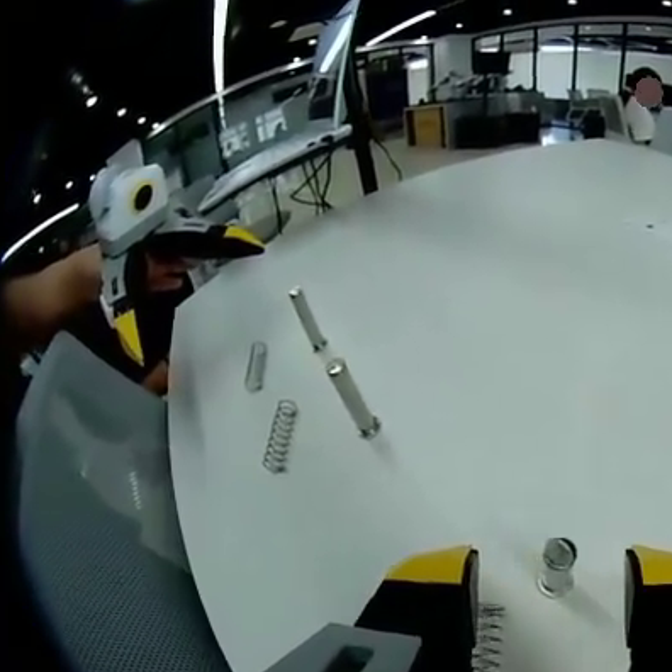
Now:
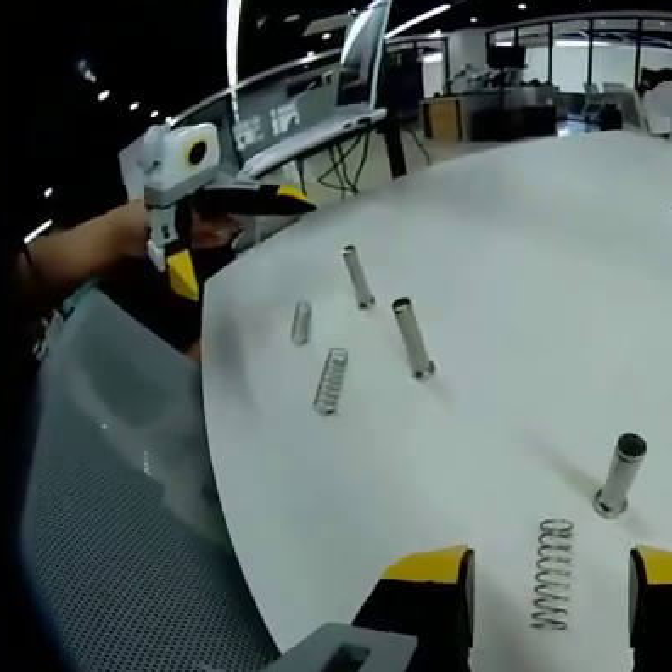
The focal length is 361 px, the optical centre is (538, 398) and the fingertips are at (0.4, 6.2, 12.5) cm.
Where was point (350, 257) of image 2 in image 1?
[298, 301]
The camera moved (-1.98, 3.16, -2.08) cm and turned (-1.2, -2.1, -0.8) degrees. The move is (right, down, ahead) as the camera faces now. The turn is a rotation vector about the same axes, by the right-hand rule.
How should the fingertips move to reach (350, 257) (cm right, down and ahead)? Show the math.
Same point in image 1: (298, 301)
Lens distortion: too large to triangulate
Depth: about 24.8 cm
Right of the camera: about -15.2 cm
Down from the camera: about -11.4 cm
Offset = (right, down, depth) - fingertips = (-15.2, -11.4, 24.8) - (0.4, 6.2, 12.5) = (-15.6, -17.6, 12.3) cm
Between the fingers? no
